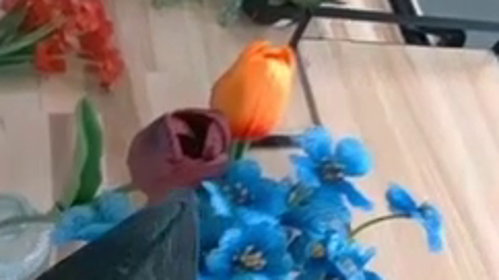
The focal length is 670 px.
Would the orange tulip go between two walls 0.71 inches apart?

No.

